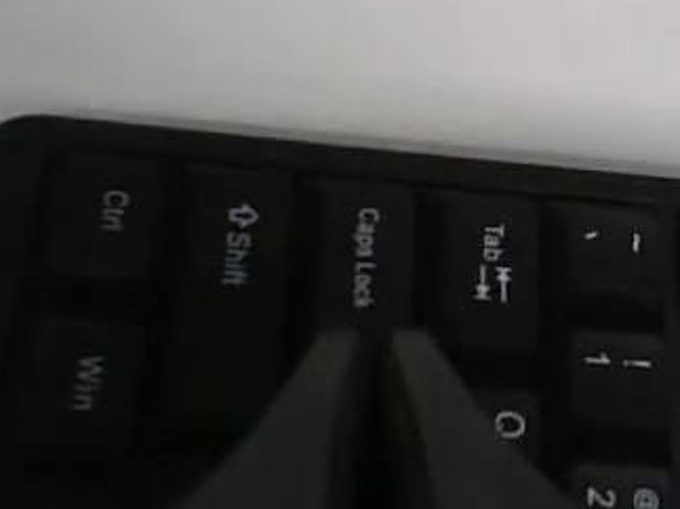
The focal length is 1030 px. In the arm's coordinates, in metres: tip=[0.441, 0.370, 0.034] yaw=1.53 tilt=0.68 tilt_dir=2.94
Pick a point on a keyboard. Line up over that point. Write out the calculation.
Keyboard: pixel (123, 291)
Going straight down, the gripper lands at: (327, 469)
Offset right in the picture ≈ -0.032 m
Offset up in the picture ≈ 0.024 m
Picture right, in the arm's axes = (cos(yaw), sin(yaw)) = (cos(1.53), sin(1.53)) = (0.041, 0.999)
Picture up, in the arm's axes = (-sin(yaw), cos(yaw)) = (-0.999, 0.041)
Move = offset right · picture right + offset up · picture up = -0.032 · (0.041, 0.999) + 0.024 · (-0.999, 0.041) = (-0.025, -0.031) m
Target = tip + move = (0.441, 0.370) + (-0.025, -0.031) = (0.416, 0.339) m
Distance to move = √((-0.025)² + (-0.031)²) = 0.040 m
Lined up already (within 0.02 m)? 0.040 ≥ 0.02, so no
